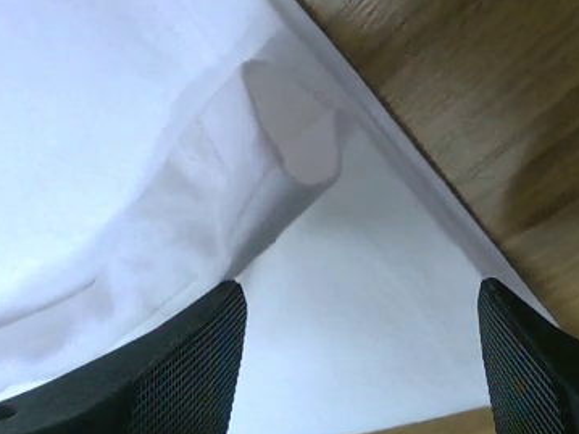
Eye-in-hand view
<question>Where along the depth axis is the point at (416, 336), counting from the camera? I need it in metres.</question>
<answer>0.185 m</answer>
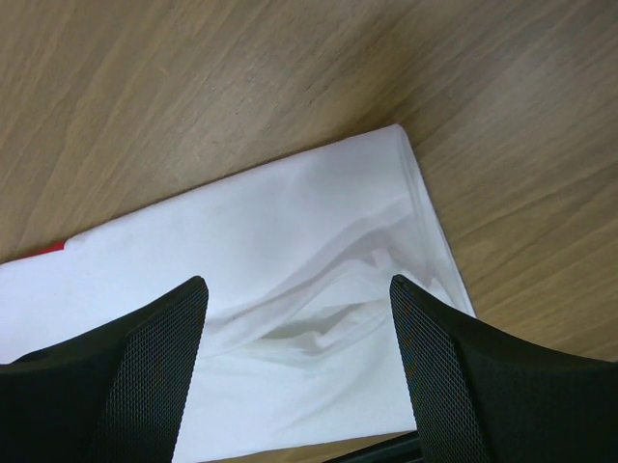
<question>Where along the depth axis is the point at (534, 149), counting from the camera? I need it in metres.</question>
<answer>0.177 m</answer>
